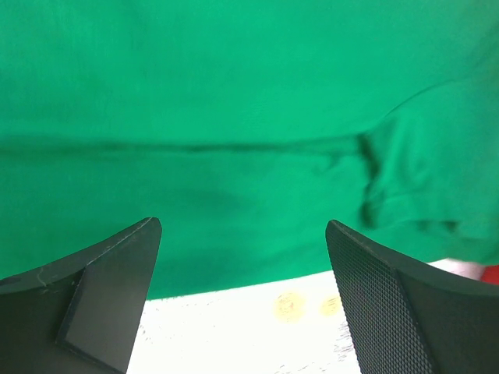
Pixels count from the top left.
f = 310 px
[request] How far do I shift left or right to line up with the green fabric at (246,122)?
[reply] 0.3 cm to the right.
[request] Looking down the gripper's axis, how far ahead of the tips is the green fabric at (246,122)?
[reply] ~6.8 cm.
